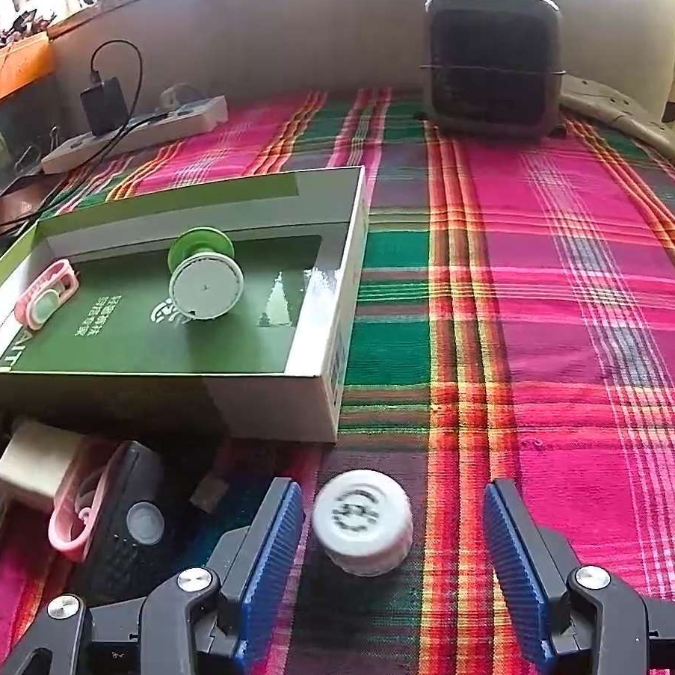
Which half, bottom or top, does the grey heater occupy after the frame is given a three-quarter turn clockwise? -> top
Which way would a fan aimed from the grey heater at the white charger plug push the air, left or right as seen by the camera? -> left
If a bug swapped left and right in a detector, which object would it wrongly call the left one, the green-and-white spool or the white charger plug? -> the green-and-white spool
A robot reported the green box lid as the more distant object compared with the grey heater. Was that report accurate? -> no
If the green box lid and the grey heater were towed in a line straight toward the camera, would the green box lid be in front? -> yes
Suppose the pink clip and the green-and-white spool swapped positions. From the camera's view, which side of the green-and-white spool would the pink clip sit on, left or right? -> right
